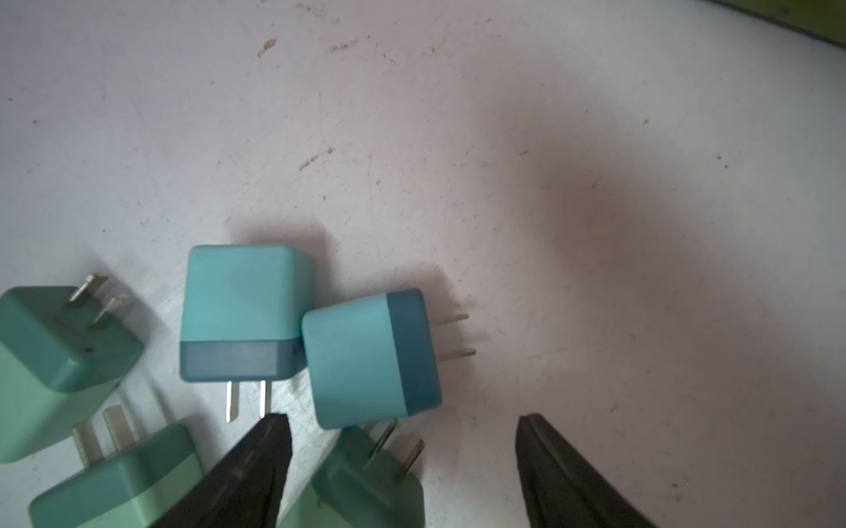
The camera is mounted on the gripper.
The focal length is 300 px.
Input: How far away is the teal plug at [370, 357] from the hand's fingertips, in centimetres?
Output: About 2.6cm straight-line.
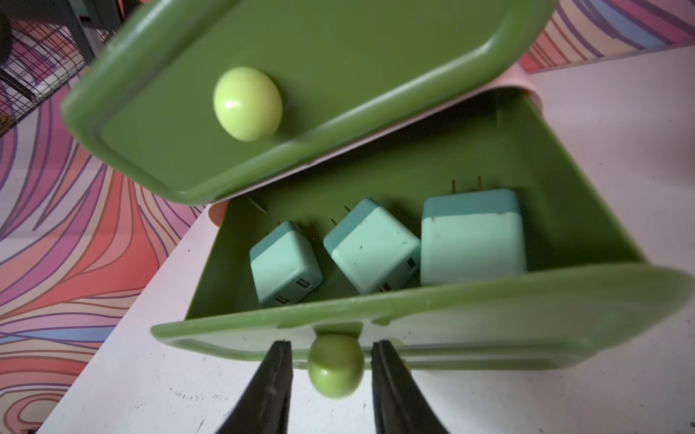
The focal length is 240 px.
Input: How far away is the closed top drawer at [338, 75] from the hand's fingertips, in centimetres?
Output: About 9.8cm straight-line.
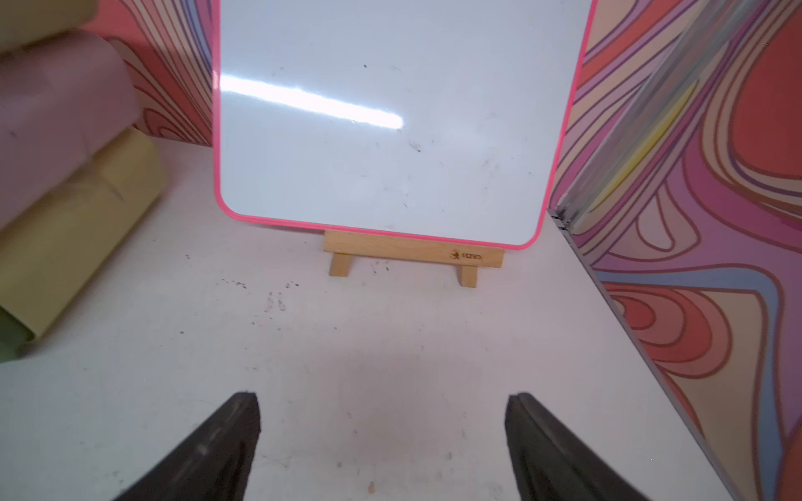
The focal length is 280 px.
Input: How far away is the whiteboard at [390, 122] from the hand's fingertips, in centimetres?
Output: About 24.2cm straight-line.
